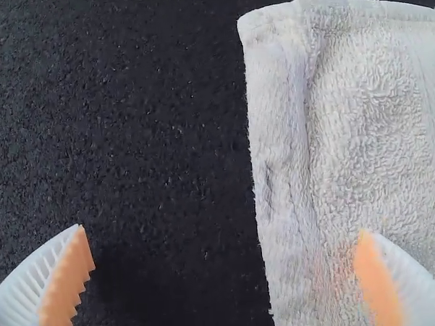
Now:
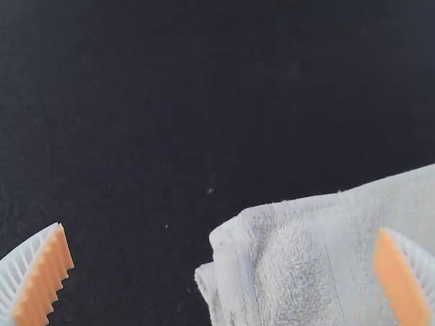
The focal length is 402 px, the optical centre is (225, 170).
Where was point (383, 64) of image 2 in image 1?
out of view
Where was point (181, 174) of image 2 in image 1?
out of view
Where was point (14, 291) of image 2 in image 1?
on the gripper
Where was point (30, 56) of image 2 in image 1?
out of view
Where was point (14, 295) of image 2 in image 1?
on the gripper
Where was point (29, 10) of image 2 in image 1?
out of view
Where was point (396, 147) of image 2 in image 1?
out of view
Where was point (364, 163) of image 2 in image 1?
out of view
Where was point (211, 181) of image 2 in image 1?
out of view
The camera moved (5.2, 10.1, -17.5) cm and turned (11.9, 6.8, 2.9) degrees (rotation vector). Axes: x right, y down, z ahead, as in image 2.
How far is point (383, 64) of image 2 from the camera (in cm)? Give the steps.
Same point in image 1: out of view, so can't triangulate
Depth by eye ~ 32.0 cm
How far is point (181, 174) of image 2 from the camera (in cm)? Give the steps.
Same point in image 1: out of view, so can't triangulate
Depth by eye ~ 25.6 cm
